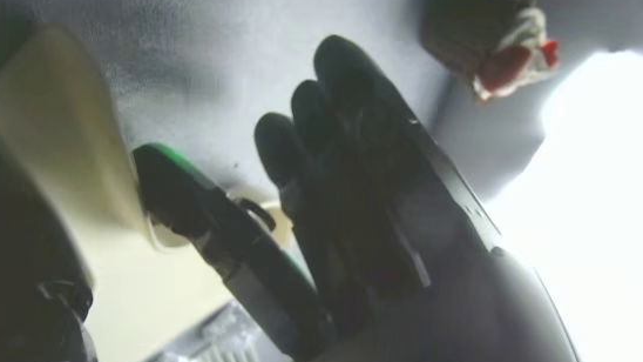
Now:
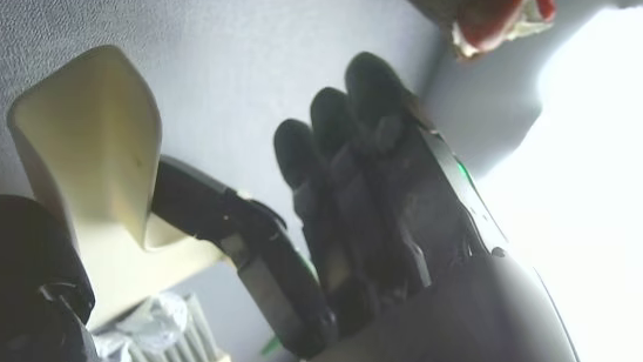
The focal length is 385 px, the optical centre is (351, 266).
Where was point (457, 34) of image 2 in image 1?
[477, 84]
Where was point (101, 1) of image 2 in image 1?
[215, 83]
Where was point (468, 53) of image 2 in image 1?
[484, 97]
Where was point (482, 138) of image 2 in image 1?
[491, 164]
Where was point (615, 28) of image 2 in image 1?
[608, 69]
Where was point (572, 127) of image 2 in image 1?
[573, 152]
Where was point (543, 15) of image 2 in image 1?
[549, 65]
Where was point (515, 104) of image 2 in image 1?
[521, 133]
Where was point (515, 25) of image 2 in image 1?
[526, 74]
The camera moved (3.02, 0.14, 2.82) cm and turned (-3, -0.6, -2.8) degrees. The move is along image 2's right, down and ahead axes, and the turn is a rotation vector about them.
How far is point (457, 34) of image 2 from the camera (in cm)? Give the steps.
Match in image 1: (477, 84)
Lens distortion: small
With the camera's turn undone = (477, 84) rotated by (3, 0.6, 2.8) degrees = (494, 65)
Shift in x = 494 - 457 = 37 px
Pixels from centre = 494 - 351 = 143 px
Depth = (focal length * move right - pixels from centre * move ahead) / shift = (385 * 3.02 - 143 * 2.82) / 37 = (1162.7 - 403.26) / 37 = 759.44 / 37 = 20.5 cm
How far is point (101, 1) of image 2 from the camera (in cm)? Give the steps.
Match in image 1: (215, 83)
Lens distortion: small
With the camera's turn undone = (215, 83) rotated by (3, 0.6, 2.8) degrees = (226, 52)
Shift in x = 226 - 101 = 125 px
Pixels from centre = 226 - 351 = -125 px
Depth = (focal length * move right - pixels from centre * move ahead) / shift = (385 * 3.02 - (-125) * 2.82) / 125 = (1162.7 - (-352.5)) / 125 = 1515.2 / 125 = 12.1 cm
